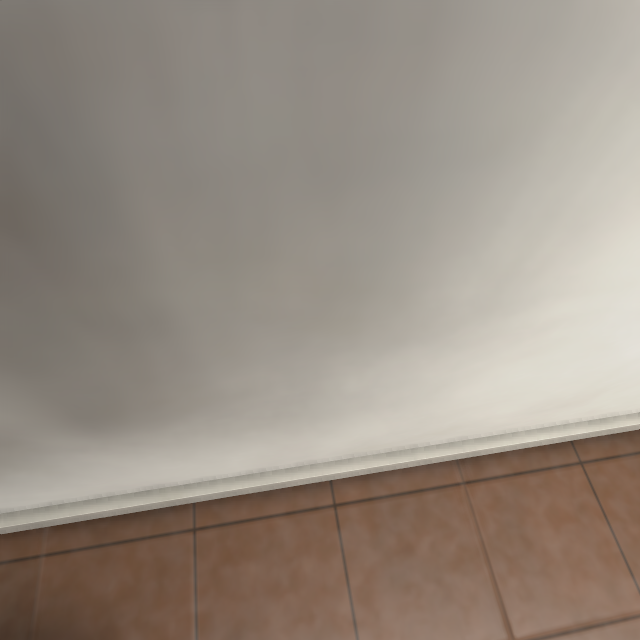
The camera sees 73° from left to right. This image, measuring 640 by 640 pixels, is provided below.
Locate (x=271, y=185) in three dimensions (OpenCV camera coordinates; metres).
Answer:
(-0.032, -0.090, 0.289)

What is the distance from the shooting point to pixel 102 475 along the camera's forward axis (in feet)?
2.72

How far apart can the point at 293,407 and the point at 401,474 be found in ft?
1.90

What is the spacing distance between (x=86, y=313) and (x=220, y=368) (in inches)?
6.83

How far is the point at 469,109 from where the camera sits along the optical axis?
0.867 ft

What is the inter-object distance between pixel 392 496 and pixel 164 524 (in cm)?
56.1

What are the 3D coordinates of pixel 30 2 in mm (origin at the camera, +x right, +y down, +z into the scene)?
(-123, -135, 183)

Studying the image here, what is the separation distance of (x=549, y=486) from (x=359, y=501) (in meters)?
0.50

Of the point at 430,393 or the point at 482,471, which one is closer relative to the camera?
the point at 430,393

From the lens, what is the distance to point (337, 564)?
3.321ft

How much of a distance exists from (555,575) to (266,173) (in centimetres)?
118.3

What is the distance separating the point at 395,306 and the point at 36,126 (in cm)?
33.5

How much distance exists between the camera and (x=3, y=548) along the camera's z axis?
991mm

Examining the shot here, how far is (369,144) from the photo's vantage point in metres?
0.27

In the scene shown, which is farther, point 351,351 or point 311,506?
point 311,506

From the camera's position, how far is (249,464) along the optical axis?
0.95 m

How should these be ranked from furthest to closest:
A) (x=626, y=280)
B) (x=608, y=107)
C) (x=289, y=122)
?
1. (x=626, y=280)
2. (x=608, y=107)
3. (x=289, y=122)

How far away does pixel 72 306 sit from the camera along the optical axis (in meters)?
0.37

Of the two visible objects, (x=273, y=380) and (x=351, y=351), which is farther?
(x=273, y=380)

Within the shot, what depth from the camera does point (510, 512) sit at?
1.09m

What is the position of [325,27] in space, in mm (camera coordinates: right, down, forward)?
(3, -143, 211)

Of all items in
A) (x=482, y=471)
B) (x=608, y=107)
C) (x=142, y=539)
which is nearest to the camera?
(x=608, y=107)

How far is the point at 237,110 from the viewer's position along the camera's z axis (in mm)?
240
